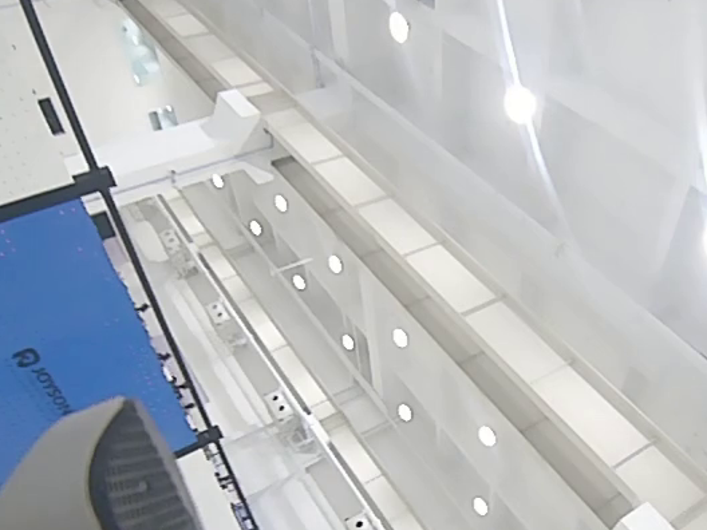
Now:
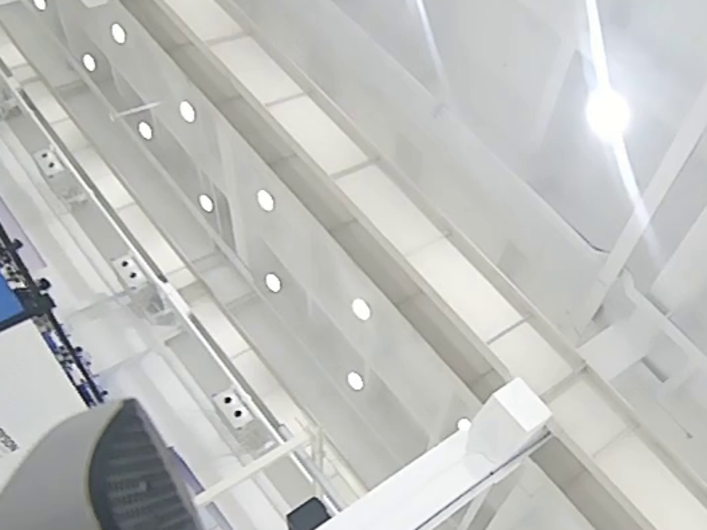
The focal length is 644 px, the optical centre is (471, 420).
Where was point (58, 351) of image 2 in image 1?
[221, 476]
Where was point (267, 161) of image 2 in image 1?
[403, 303]
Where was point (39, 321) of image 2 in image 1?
[207, 449]
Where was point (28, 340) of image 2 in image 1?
[199, 466]
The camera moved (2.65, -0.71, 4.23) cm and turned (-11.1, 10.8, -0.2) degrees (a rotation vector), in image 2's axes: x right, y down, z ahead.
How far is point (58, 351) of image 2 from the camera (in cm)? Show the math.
In image 1: (221, 476)
Lens distortion: too large to triangulate
Depth ≈ 300.5 cm
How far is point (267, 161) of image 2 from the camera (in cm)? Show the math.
In image 1: (403, 303)
Lens distortion: small
With the camera's turn undone = (403, 303) rotated by (11.1, -10.8, 0.2) degrees = (269, 159)
Disparity in x = 269 − 267 = 2 px, too small to triangulate
Depth ≈ 648.5 cm
